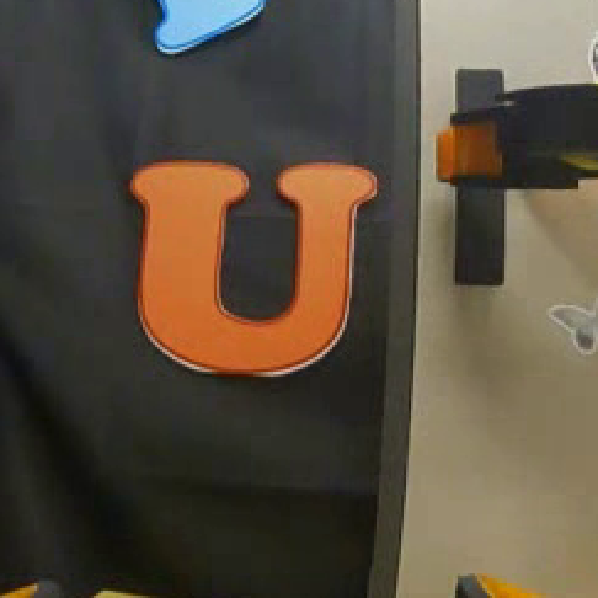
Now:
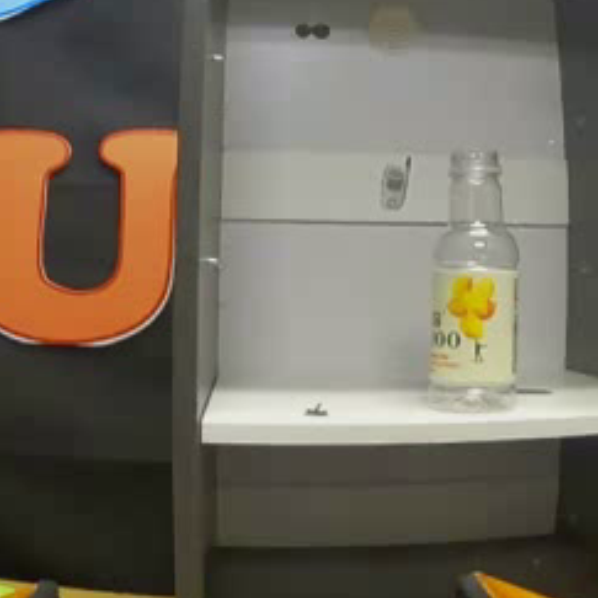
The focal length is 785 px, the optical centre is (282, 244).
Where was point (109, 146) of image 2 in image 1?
[286, 179]
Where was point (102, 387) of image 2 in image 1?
[282, 417]
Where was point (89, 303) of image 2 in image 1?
[266, 334]
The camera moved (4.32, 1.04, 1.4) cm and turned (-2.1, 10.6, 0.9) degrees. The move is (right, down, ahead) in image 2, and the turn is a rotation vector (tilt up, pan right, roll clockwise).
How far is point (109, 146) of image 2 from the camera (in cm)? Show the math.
Match in image 1: (286, 179)
Lens distortion: too large to triangulate
Depth ≈ 91.7 cm
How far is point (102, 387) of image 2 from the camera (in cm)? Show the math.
Match in image 1: (282, 417)
Lens distortion: too large to triangulate
Depth ≈ 87.4 cm
